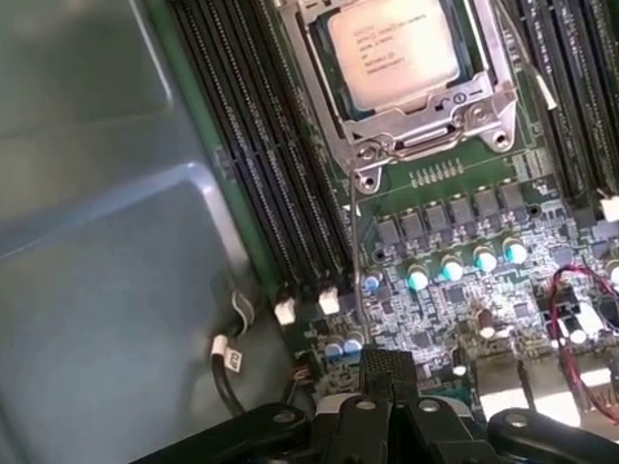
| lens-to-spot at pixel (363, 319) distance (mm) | 229 |
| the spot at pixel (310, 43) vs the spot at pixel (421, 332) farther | spot at pixel (421, 332) |
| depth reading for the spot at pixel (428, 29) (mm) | 182 |
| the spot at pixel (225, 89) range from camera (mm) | 213 |
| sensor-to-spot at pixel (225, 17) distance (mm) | 202 |
